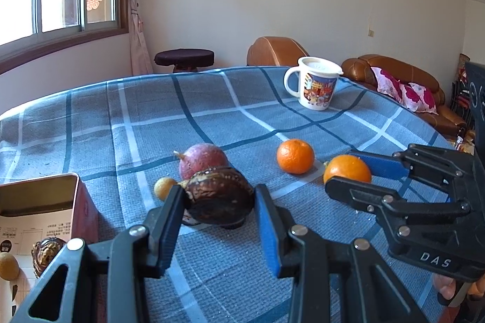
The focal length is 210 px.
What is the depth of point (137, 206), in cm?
19.5
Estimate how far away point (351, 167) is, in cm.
13.2
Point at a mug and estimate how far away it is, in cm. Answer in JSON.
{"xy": [318, 74], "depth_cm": 37.7}
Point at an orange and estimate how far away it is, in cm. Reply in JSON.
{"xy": [295, 154], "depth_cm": 23.5}
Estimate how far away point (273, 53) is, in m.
1.289
